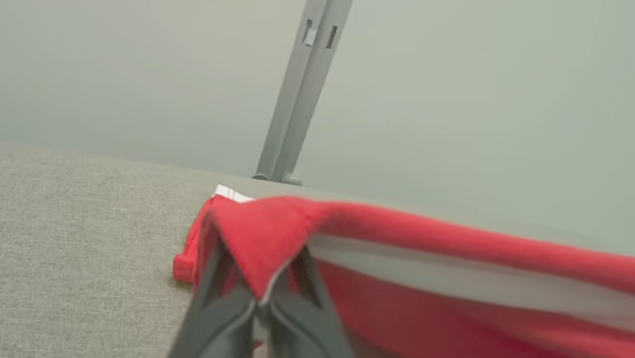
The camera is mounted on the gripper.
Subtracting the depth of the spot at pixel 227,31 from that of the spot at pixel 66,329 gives -19.0 in.
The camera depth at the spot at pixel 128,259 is 12.1 in.
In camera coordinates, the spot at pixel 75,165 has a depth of 16.1 in.
